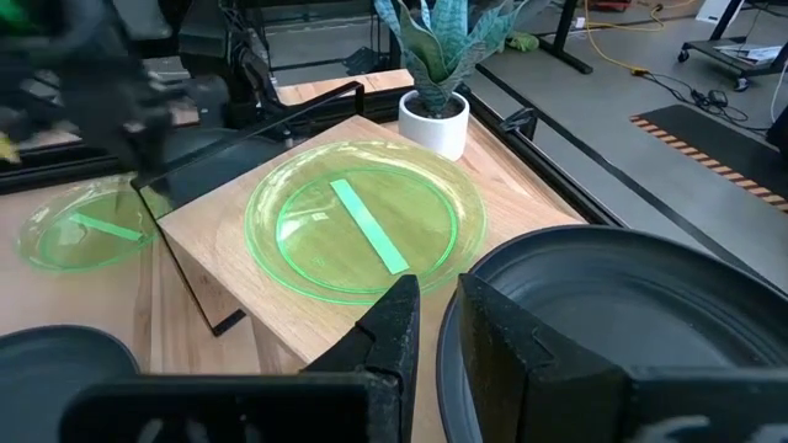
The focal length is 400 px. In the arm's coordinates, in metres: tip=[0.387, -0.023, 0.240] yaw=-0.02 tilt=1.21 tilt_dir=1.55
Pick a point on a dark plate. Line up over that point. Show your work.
Dark plate: at (616, 332)
Spot straight below the gripper: (423, 433)
Error right in the image ≈ 0.098 m
Error up in the image ≈ 0.045 m
Image right, in the arm's axes = (cos(yaw), sin(yaw)) = (cos(-0.02), sin(-0.02)) = (1.000, -0.020)
Image up, in the arm's axes = (-sin(yaw), cos(yaw)) = (0.020, 1.000)
Move = error right × image right + error up × image up = 0.098 × (1.000, -0.020) + 0.045 × (0.020, 1.000) = (0.099, 0.043) m
Target = tip + move = (0.387, -0.023) + (0.099, 0.043) = (0.486, 0.020) m
Distance to move = √(0.099² + 0.043²) = 0.108 m
Lined up before the move (within 0.02 m)? 0.108 ≥ 0.02, so no
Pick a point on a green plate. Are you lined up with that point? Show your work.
Green plate: at (363, 234)
Spot straight below the gripper: (423, 433)
Error right in the image ≈ -0.035 m
Error up in the image ≈ 0.123 m
Image right, in the arm's axes = (cos(yaw), sin(yaw)) = (cos(-0.02), sin(-0.02)) = (1.000, -0.020)
Image up, in the arm's axes = (-sin(yaw), cos(yaw)) = (0.020, 1.000)
Move = error right × image right + error up × image up = -0.035 × (1.000, -0.020) + 0.123 × (0.020, 1.000) = (-0.033, 0.124) m
Target = tip + move = (0.387, -0.023) + (-0.033, 0.124) = (0.354, 0.101) m
Distance to move = √((-0.033)² + 0.124²) = 0.128 m
Lined up (within 0.02 m)? 0.128 ≥ 0.02, so no
